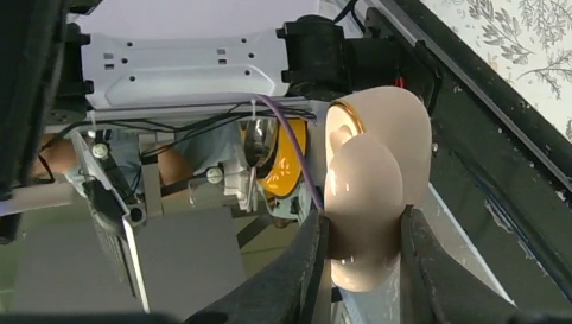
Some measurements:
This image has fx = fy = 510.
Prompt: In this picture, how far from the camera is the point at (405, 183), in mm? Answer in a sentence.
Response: From the lens, the point at (405, 183) is about 143 mm away.

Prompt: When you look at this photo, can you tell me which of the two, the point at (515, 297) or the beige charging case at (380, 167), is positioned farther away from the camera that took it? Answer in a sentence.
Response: Of the point at (515, 297) and the beige charging case at (380, 167), the one with the larger depth is the beige charging case at (380, 167).

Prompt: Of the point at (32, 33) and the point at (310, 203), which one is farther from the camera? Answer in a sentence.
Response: Comparing how far the point at (310, 203) and the point at (32, 33) are from the camera, the farther is the point at (310, 203).

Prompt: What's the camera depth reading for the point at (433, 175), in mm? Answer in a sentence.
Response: Looking through the camera, the point at (433, 175) is about 549 mm away.

